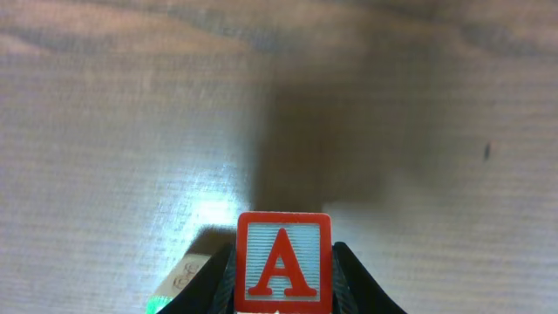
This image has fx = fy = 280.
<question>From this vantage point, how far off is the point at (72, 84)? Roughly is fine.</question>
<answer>0.11 metres.</answer>
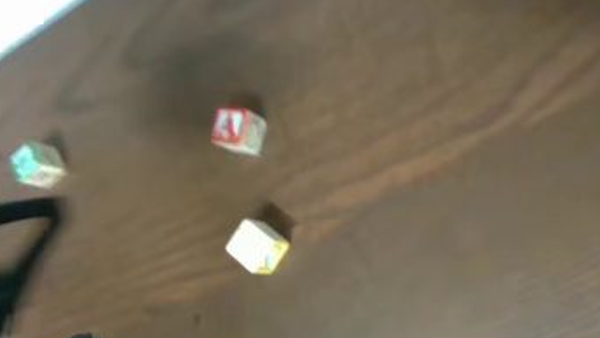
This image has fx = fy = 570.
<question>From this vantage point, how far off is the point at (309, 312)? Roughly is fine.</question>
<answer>0.44 metres.</answer>
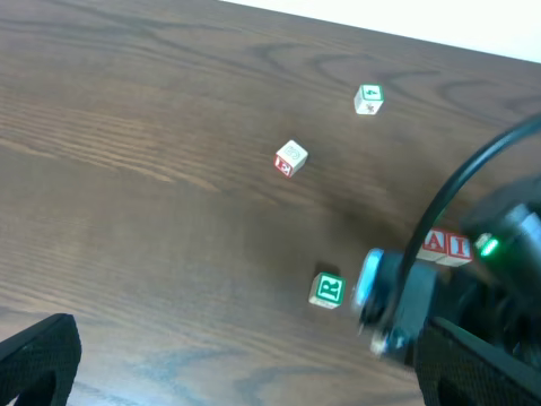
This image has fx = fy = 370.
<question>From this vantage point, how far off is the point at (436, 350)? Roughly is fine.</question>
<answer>0.09 metres.</answer>
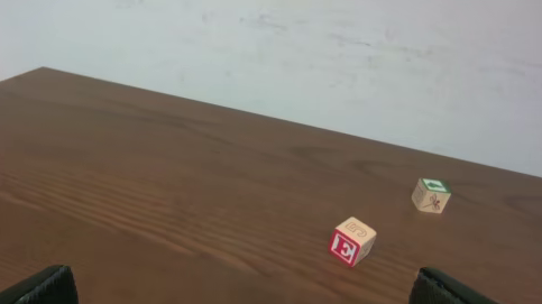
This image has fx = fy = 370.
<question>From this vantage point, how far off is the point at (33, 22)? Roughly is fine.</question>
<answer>0.68 metres.</answer>
